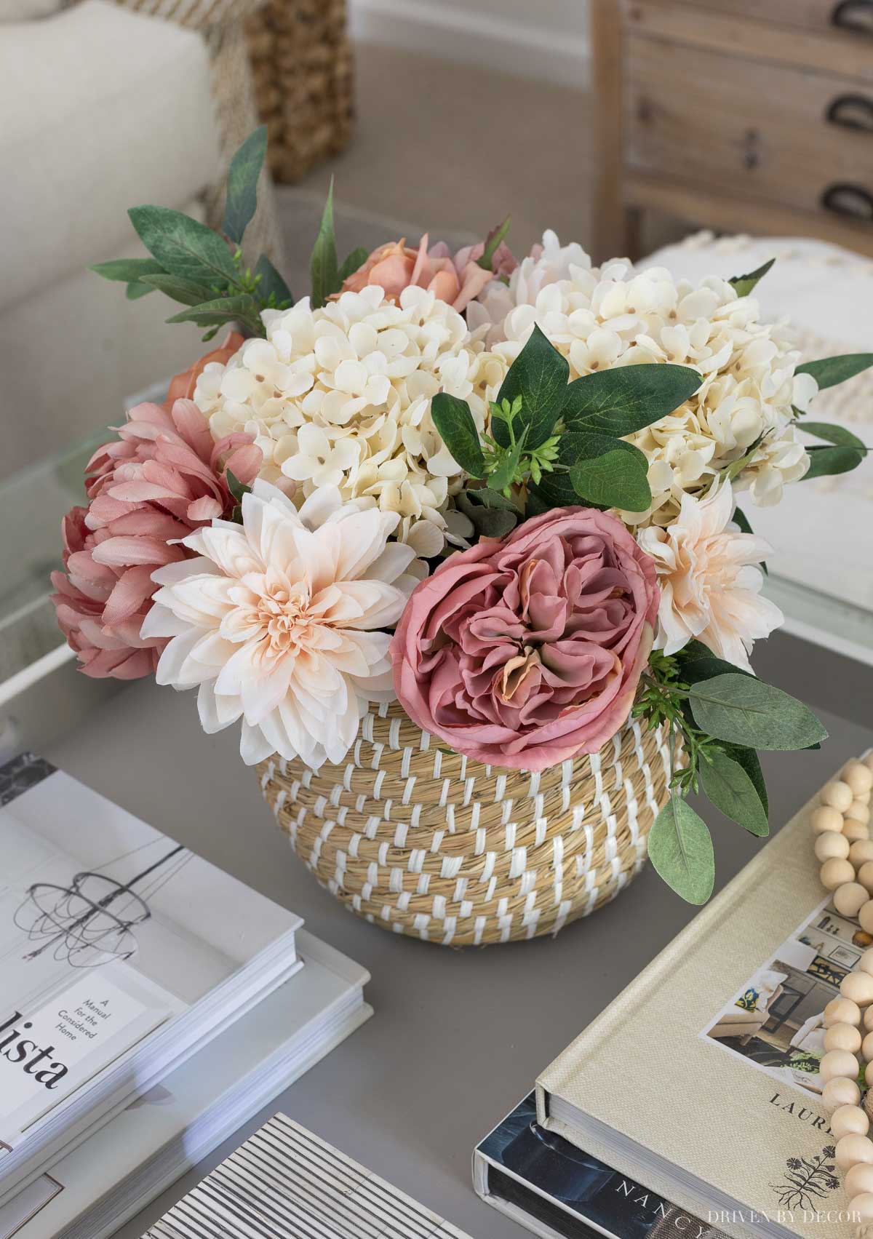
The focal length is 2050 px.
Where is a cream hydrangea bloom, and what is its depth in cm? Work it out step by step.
Location: (673, 337)
Endpoints: (519, 265), (806, 458)
Apparent size = sqrt((806 - 519)**2 + (458 - 265)**2) = 346 px
Actual size ~ 17.5 cm
Depth = focal length * actual size / apparent size = 2050 * 17.5 / 346 = 103.7 cm
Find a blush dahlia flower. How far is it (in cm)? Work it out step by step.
Location: (284, 622)
Endpoints: (244, 761), (338, 491)
Apparent size = sqrt((338 - 244)**2 + (761 - 491)**2) = 286 px
Actual size ~ 13.3 cm
Depth = focal length * actual size / apparent size = 2050 * 13.3 / 286 = 95.3 cm
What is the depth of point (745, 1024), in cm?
108.3
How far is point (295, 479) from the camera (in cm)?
99.0
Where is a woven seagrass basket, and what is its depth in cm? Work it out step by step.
Location: (469, 833)
Endpoints: (280, 826), (648, 833)
Apparent size = sqrt((648 - 280)**2 + (833 - 826)**2) = 368 px
Actual size ~ 19.5 cm
Depth = focal length * actual size / apparent size = 2050 * 19.5 / 368 = 108.6 cm
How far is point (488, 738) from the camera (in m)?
0.933
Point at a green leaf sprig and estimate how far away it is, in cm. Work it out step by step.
Location: (562, 433)
Endpoints: (453, 456), (696, 389)
Apparent size = sqrt((696 - 453)**2 + (456 - 389)**2) = 252 px
Actual size ~ 12.0 cm
Depth = focal length * actual size / apparent size = 2050 * 12.0 / 252 = 97.6 cm
